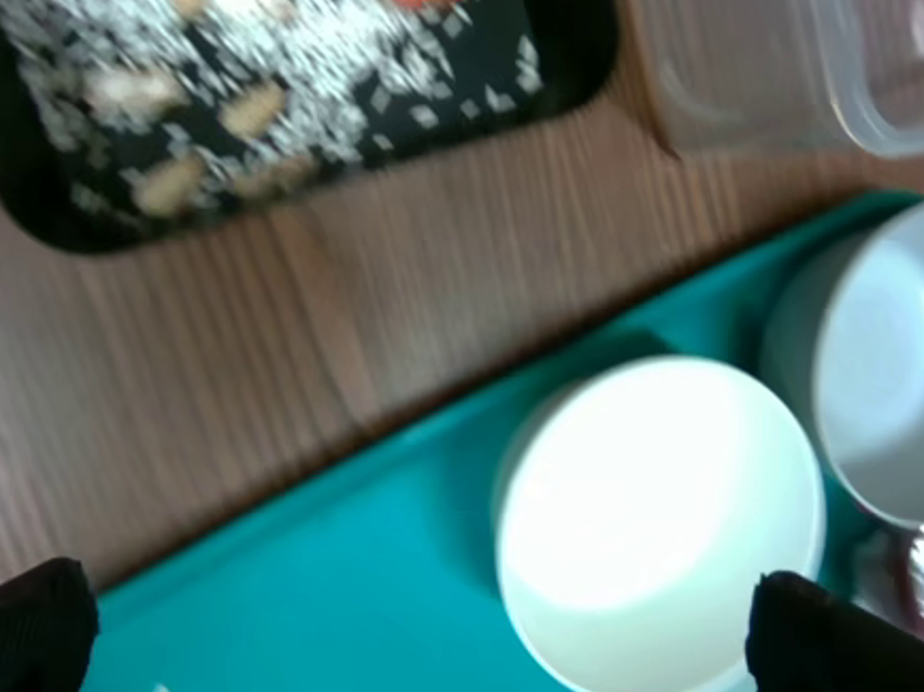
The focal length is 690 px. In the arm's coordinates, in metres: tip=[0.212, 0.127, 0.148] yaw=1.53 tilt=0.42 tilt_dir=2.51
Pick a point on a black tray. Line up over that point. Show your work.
Black tray: pixel (571, 3)
Going straight down, the gripper lands at: (316, 398)
Gap right in the image ~ 0.082 m
Gap up in the image ~ 0.134 m
Image right, in the arm's axes = (cos(yaw), sin(yaw)) = (cos(1.53), sin(1.53)) = (0.041, 0.999)
Image up, in the arm's axes = (-sin(yaw), cos(yaw)) = (-0.999, 0.041)
Move = gap right * image right + gap up * image up = 0.082 * (0.041, 0.999) + 0.134 * (-0.999, 0.041) = (-0.131, 0.087) m
Target = tip + move = (0.212, 0.127) + (-0.131, 0.087) = (0.081, 0.214) m
Length of the move = sqrt((-0.131)**2 + 0.087**2) = 0.157 m
Lined up before moving (within 0.02 m)? 0.157 >= 0.02, so no
